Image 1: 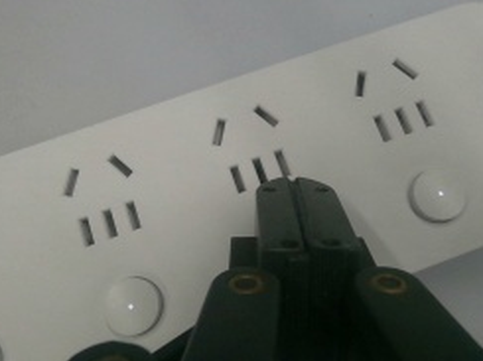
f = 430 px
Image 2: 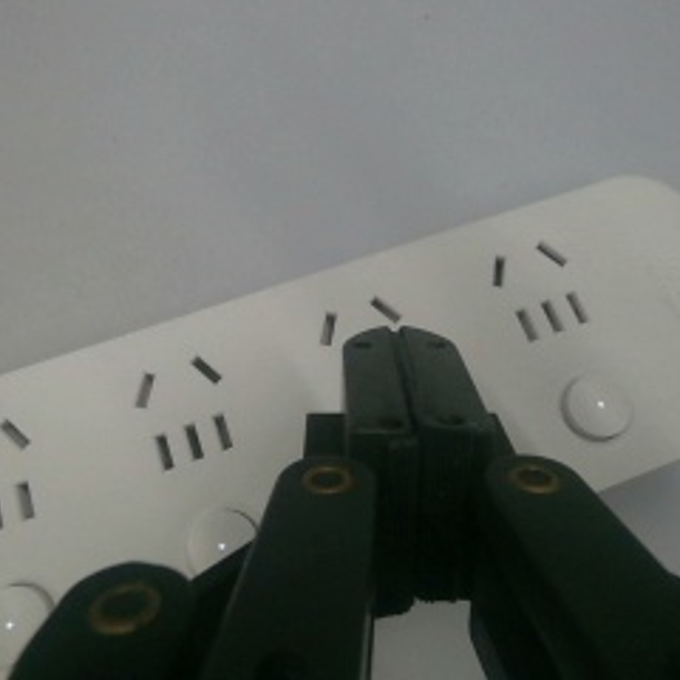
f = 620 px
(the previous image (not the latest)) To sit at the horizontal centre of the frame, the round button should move right.
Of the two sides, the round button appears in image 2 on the right.
